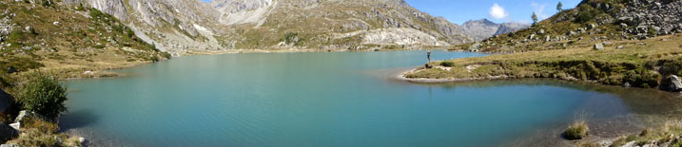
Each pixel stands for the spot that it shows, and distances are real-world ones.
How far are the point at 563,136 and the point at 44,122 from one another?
31255 millimetres

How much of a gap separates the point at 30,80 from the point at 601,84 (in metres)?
52.1

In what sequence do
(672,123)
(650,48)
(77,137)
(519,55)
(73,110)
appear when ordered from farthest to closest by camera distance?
(519,55), (650,48), (73,110), (77,137), (672,123)

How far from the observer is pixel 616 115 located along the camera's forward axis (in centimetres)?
2028

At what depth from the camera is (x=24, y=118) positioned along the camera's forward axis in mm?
18489

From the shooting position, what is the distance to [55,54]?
79905 mm

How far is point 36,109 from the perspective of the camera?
69.6 ft

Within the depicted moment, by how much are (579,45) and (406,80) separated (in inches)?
2416

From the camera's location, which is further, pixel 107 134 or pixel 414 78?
pixel 414 78

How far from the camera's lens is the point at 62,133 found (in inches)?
779

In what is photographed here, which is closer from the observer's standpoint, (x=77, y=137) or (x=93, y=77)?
(x=77, y=137)

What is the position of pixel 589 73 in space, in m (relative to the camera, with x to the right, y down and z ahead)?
(30.53, -0.01, 36.41)

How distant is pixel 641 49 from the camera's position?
44.1 m

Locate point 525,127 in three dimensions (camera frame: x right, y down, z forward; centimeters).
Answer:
(1182, 346, 1901)

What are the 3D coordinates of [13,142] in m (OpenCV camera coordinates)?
(-14.67, 3.12, 13.83)

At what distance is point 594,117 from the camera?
20.4 metres

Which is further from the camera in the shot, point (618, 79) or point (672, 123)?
point (618, 79)

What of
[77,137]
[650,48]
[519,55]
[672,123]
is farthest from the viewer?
[519,55]

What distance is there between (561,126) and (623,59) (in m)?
27.8

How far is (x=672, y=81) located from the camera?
85.9 feet

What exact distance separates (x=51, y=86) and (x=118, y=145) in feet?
31.9

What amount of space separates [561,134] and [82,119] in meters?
34.7

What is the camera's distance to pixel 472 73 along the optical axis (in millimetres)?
43883
